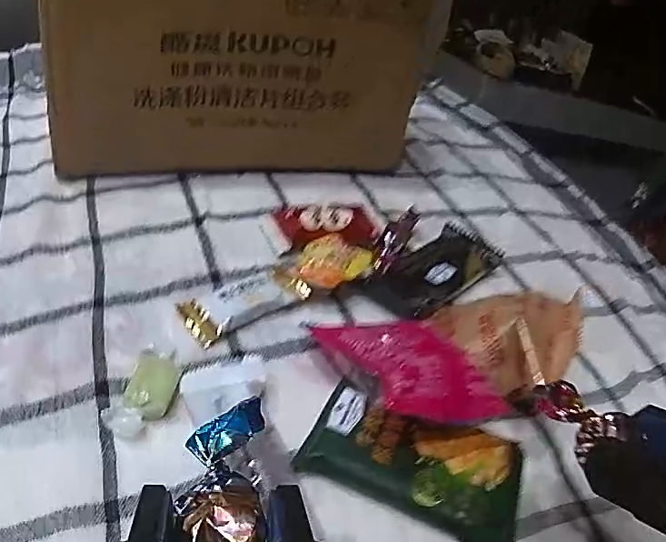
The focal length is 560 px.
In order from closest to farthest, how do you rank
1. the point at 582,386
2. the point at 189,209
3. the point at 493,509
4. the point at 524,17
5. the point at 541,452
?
1. the point at 493,509
2. the point at 541,452
3. the point at 582,386
4. the point at 189,209
5. the point at 524,17

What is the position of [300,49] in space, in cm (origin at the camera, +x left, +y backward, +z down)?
(1.5, -32.1, -13.4)

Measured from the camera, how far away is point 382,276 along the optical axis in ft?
0.933

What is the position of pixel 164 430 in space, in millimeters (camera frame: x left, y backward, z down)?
(62, -195, 59)

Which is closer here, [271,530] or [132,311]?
[271,530]

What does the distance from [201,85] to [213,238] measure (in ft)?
0.317

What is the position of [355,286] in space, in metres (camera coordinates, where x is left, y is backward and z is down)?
(-0.012, -0.284, 0.008)

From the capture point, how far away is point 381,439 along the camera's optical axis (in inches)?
7.83

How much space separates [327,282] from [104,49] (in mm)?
182

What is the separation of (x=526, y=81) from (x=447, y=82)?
1.248 ft

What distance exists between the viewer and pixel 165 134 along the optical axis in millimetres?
329

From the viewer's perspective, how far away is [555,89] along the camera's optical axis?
7.850ft

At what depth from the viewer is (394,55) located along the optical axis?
13.36 inches

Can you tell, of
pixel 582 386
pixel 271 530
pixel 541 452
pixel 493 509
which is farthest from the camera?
pixel 582 386

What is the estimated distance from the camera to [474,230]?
1.189ft

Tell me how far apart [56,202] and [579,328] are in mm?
292

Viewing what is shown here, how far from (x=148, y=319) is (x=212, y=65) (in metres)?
0.161

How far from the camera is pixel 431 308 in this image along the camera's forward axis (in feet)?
0.902

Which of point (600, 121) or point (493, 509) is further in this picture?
point (600, 121)

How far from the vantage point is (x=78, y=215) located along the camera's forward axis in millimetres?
298

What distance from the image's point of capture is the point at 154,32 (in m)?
0.287

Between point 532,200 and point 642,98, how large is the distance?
123.55 inches

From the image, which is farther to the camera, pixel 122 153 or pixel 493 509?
pixel 122 153
